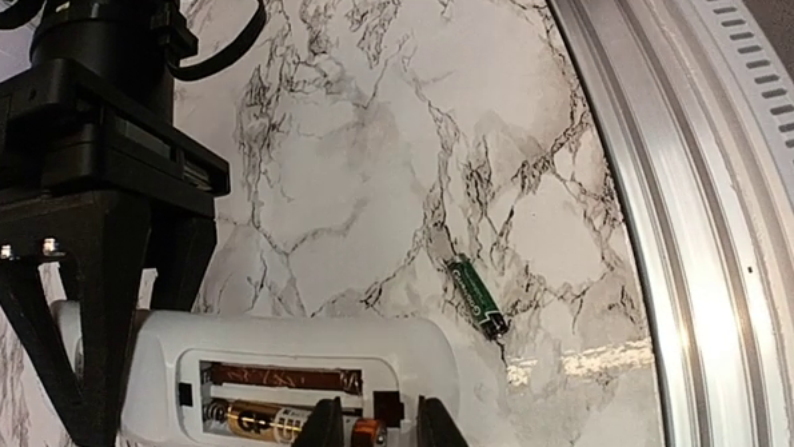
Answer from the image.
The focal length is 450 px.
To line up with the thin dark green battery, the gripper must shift right.
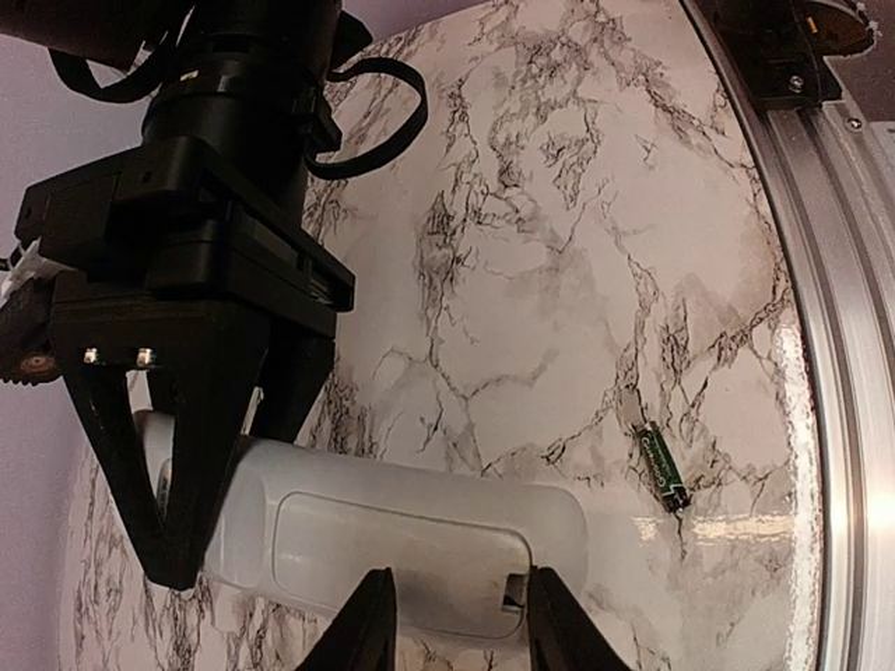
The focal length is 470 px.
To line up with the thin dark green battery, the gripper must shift right.
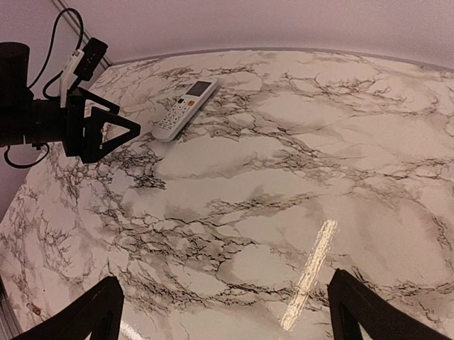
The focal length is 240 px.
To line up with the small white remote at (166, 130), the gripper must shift left.
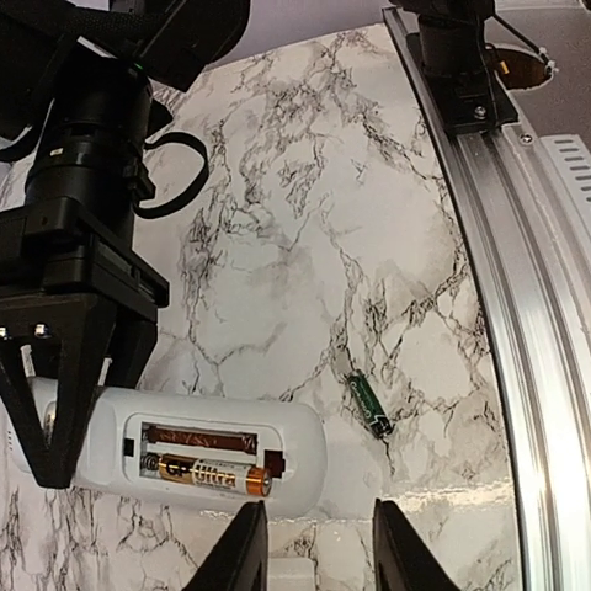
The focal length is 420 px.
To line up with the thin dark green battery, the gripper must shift right.
